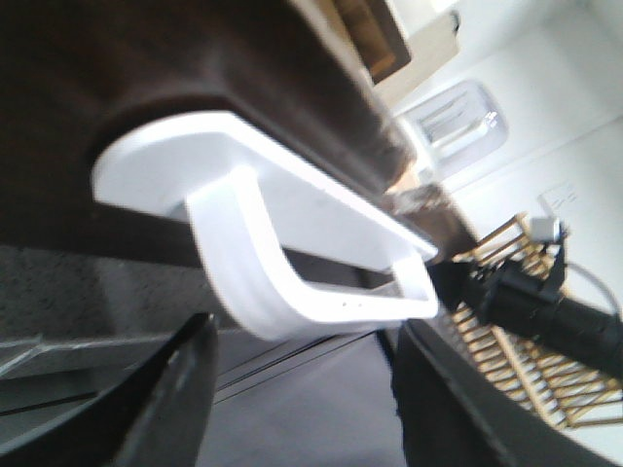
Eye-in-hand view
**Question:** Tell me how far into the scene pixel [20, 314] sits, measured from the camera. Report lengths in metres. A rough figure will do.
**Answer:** 0.22 m

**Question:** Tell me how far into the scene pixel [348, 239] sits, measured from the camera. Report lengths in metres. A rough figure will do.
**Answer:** 0.17 m

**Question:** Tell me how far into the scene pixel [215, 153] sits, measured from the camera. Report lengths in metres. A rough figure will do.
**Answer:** 0.08 m

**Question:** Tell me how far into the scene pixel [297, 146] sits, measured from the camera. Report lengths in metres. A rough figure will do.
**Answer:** 0.10 m

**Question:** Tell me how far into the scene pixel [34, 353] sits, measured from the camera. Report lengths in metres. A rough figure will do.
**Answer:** 0.22 m

